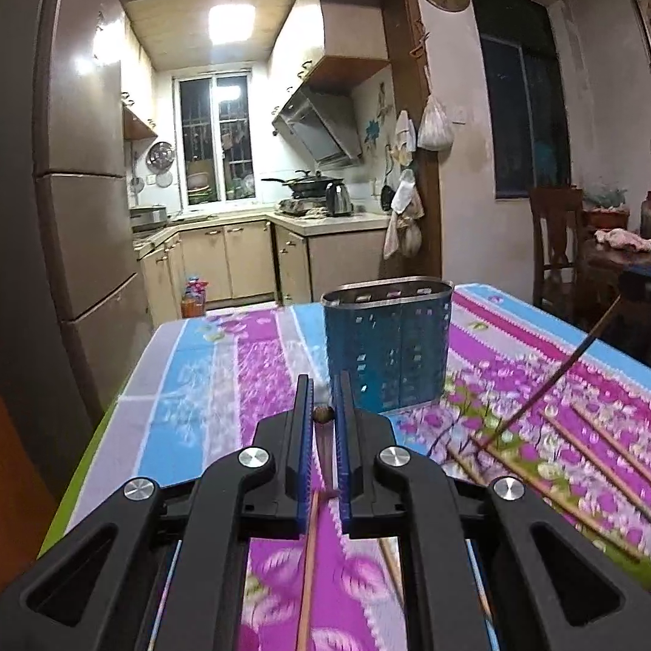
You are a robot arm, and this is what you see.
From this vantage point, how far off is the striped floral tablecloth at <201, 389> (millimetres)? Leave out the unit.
504
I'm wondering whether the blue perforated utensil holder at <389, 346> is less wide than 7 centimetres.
No.
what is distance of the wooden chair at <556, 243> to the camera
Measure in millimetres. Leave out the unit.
1853
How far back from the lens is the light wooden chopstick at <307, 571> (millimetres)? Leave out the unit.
222
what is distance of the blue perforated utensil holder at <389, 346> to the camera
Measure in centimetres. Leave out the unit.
39.7
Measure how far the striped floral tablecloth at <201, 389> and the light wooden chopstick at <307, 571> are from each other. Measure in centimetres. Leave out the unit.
33.2
